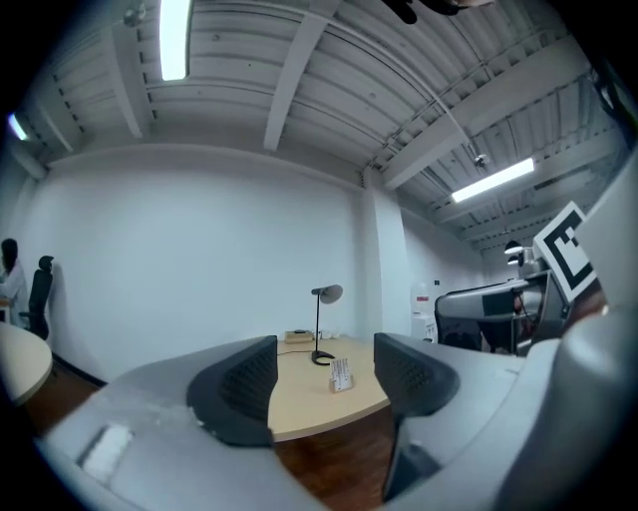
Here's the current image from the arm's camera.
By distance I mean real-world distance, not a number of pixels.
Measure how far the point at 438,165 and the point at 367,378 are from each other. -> 2.73 m.
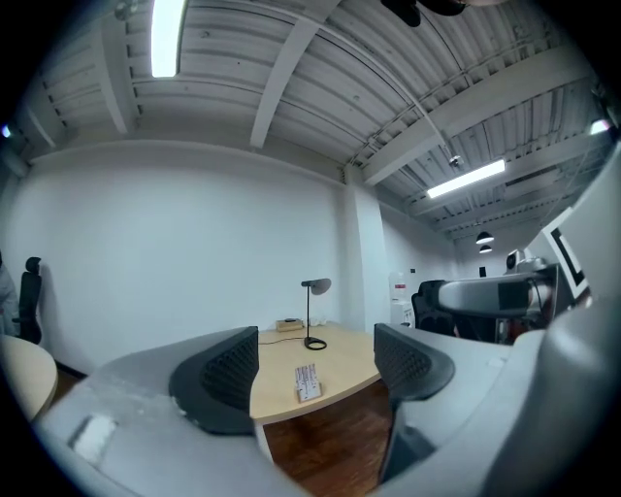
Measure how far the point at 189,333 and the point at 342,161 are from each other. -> 2.79 m.
